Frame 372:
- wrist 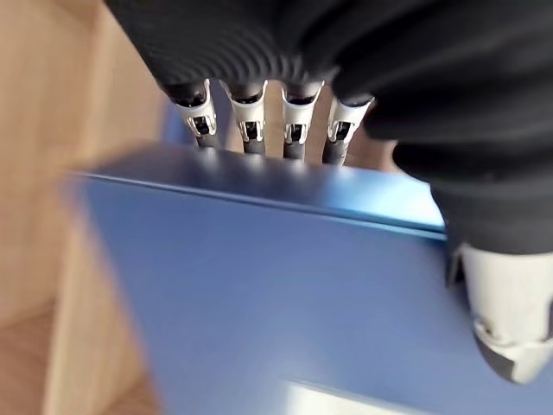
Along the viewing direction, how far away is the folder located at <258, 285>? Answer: 4.3 in
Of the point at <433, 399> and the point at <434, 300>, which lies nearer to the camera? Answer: the point at <434, 300>
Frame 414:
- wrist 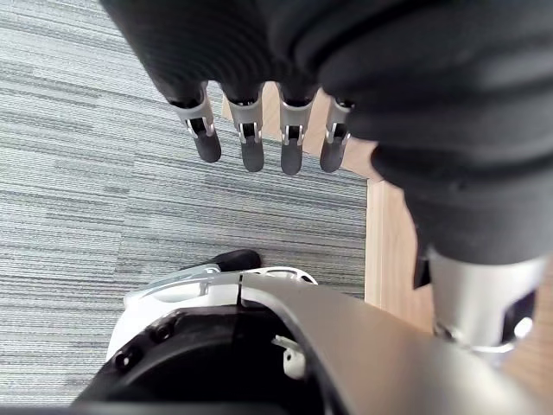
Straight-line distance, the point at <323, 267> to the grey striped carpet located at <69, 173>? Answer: 23.6 in
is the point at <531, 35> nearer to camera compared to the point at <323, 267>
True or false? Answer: true
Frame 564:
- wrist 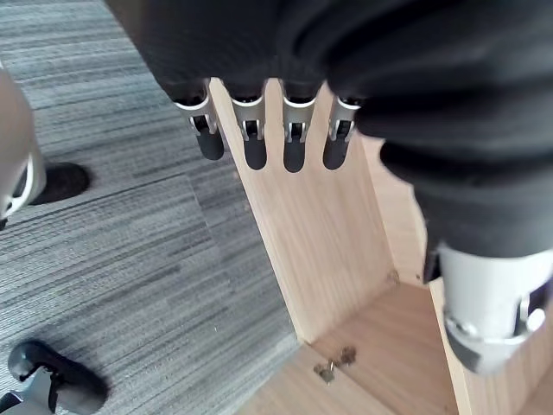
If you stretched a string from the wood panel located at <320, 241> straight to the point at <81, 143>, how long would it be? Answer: 21.4 in
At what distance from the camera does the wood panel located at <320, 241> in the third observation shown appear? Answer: 26.3 in
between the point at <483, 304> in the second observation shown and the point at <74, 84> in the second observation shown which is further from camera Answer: the point at <74, 84> in the second observation shown
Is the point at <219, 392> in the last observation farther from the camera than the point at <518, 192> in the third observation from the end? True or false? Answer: true
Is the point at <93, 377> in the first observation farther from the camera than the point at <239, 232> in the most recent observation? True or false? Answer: false
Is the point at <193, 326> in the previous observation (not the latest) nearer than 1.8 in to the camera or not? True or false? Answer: false
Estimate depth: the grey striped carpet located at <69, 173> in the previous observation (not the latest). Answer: 21.2 in
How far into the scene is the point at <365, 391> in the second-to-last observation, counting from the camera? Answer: 2.5 in
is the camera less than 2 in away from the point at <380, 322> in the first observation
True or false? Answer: false
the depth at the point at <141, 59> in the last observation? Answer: 21.1 in
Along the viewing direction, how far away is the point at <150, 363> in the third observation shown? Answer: 21.6 in
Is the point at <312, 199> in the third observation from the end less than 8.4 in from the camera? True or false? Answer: true
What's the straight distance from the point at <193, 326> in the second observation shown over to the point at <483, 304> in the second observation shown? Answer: 3.4 in
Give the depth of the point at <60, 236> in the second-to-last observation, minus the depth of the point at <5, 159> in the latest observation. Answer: 12.1 in
